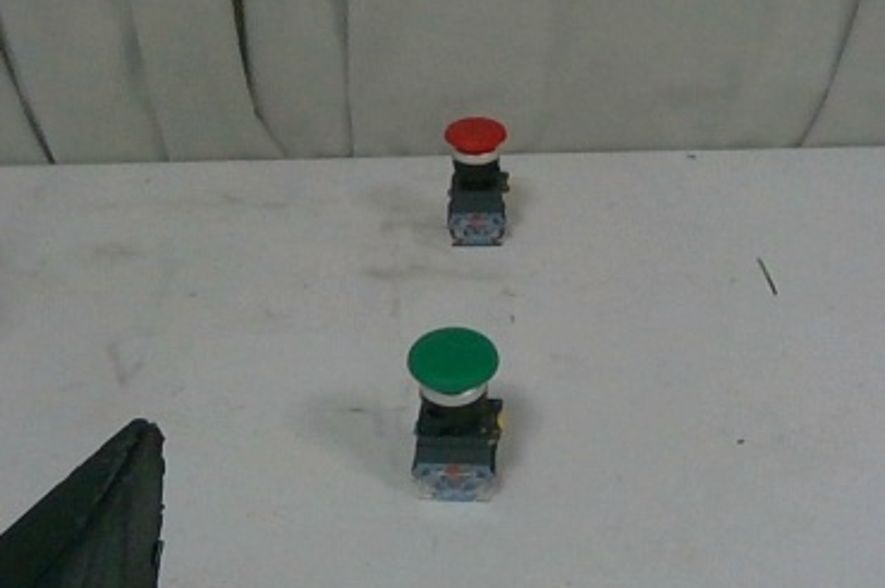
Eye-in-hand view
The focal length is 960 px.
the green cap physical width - 3.4 cm.
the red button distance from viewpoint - 57.6 cm.
